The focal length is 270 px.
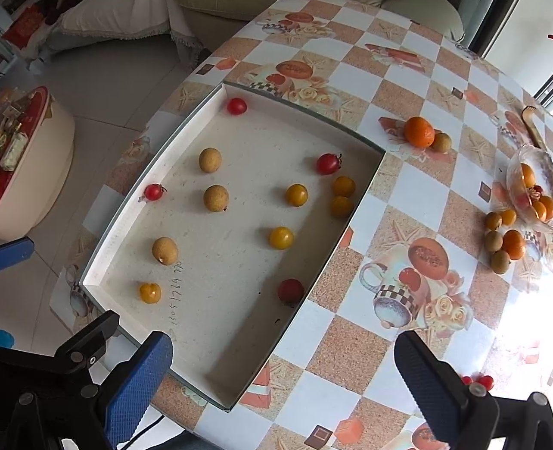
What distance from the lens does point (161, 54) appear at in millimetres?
1185

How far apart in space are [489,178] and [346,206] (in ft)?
0.735

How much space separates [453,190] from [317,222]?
0.575 ft

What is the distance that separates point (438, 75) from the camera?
0.321m

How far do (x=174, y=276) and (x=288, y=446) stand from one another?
0.209 metres

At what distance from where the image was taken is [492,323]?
21.4 centimetres

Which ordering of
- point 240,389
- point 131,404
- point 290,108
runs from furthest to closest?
point 290,108 → point 240,389 → point 131,404

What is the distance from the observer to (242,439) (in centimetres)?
20.0

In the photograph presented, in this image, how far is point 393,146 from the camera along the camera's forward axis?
28.4cm

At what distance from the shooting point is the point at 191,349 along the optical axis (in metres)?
0.228

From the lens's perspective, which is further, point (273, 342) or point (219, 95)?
point (219, 95)

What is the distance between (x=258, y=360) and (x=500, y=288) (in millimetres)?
291

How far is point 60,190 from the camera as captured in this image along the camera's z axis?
38.44 inches

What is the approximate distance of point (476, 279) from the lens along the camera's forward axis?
232mm

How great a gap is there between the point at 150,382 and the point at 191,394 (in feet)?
0.589

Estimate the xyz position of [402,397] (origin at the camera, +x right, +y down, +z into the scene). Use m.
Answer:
(0.129, 0.169, 0.204)

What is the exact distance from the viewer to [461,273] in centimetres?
23.6

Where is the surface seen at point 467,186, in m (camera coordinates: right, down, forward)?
(0.235, -0.056, 0.265)

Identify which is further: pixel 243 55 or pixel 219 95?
pixel 243 55

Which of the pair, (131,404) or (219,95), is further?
(219,95)

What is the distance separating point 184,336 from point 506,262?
35.9 cm

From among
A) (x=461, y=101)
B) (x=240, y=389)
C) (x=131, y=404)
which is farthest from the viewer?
(x=461, y=101)

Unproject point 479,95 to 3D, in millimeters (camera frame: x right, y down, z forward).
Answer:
(334, -232, 309)
